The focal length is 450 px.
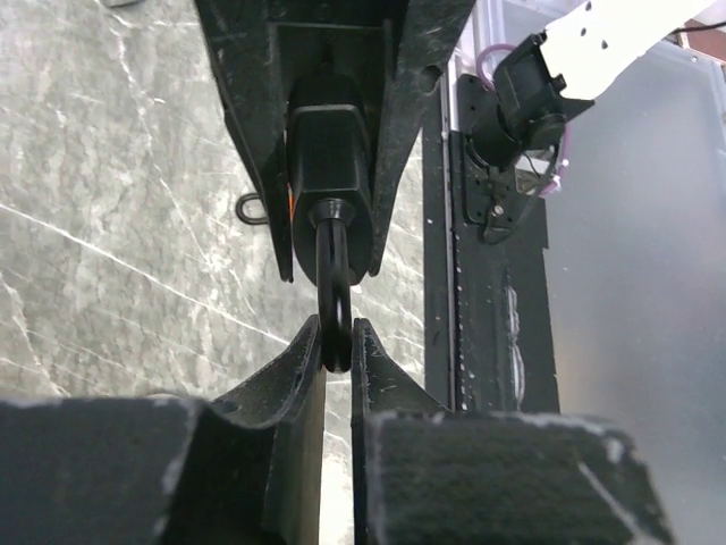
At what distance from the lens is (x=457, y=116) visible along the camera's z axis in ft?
1.75

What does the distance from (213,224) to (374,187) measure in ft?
0.95

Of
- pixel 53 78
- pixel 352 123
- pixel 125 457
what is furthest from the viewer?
pixel 53 78

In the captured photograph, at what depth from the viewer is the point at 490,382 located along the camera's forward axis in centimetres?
45.5

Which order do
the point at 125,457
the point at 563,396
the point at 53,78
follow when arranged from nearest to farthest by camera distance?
the point at 125,457 < the point at 53,78 < the point at 563,396

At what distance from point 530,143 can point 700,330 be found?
1.203 ft

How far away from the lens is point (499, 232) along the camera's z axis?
1.634 ft

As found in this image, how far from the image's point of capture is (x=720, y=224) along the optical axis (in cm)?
64.6

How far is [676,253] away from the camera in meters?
0.60

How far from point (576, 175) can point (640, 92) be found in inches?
8.93

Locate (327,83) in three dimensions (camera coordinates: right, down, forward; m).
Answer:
(-0.011, -0.062, 0.142)

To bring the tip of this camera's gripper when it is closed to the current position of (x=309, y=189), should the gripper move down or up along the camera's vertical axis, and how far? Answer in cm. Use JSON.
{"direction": "up", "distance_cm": 4.2}

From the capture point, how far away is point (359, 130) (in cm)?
13.9

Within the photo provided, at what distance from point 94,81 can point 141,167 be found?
0.315 ft

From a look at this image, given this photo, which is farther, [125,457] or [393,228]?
[393,228]

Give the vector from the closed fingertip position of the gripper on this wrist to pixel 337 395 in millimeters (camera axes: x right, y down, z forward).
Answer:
(-16, 92, 256)

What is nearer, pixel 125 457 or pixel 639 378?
pixel 125 457

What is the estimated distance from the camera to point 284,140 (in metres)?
0.14

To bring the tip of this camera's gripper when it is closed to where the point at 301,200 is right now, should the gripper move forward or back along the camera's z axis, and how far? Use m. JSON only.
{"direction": "back", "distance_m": 0.021}

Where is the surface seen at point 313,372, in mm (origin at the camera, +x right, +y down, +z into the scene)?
(-11, 22, 100)

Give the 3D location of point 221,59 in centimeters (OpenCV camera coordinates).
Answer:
(-3.9, -6.0, 12.3)

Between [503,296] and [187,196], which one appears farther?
[503,296]

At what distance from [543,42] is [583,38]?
0.126 ft

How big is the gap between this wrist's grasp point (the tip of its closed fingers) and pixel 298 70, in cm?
9.4

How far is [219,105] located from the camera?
44.4cm

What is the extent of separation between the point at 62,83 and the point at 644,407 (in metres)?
0.69

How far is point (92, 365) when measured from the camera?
0.35 m
